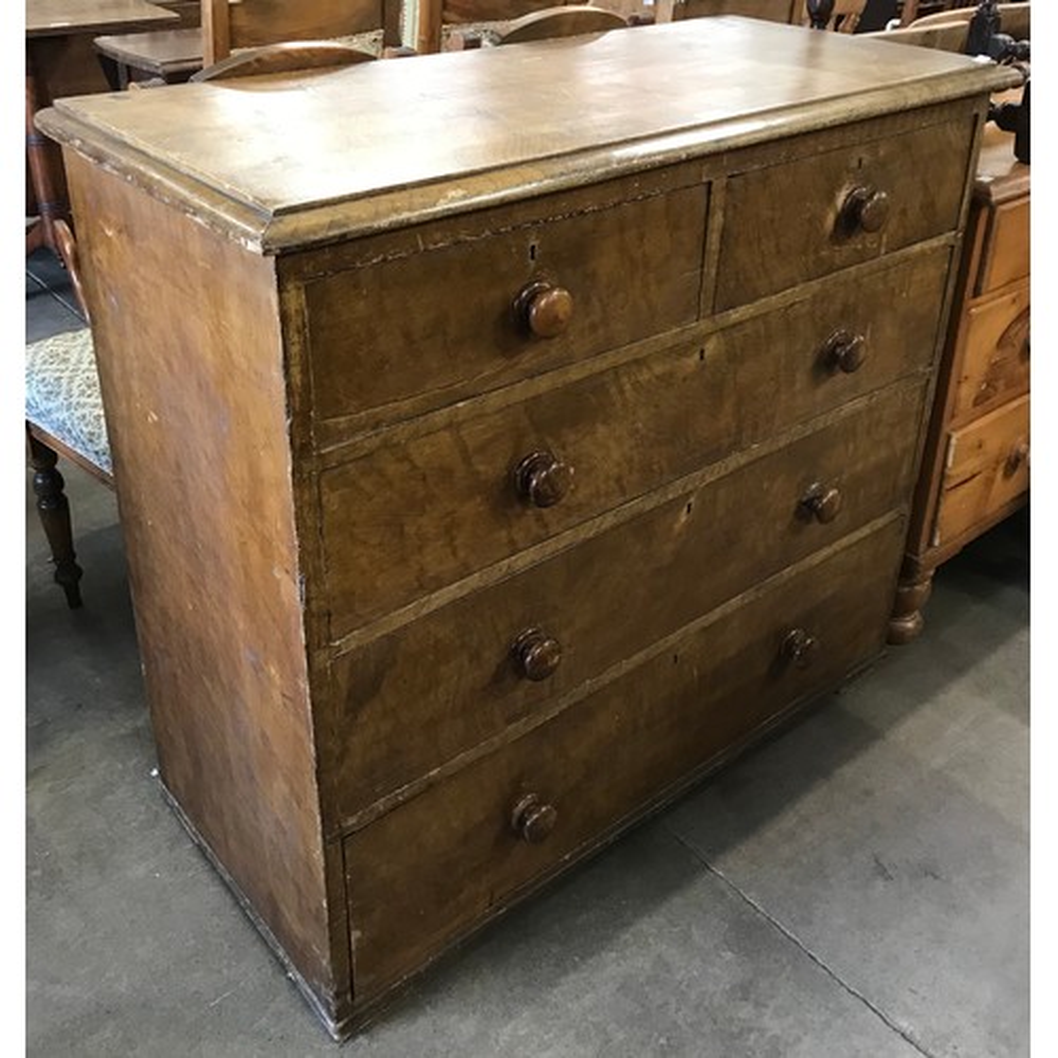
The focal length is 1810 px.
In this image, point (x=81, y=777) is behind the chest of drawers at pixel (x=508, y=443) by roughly 0.67 m.
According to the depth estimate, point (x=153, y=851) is 2.67 m from the camera.
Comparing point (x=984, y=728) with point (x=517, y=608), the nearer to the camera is point (x=517, y=608).
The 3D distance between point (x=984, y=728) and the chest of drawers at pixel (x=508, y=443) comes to 1.23 m.
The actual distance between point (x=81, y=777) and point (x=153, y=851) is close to 0.22 m.
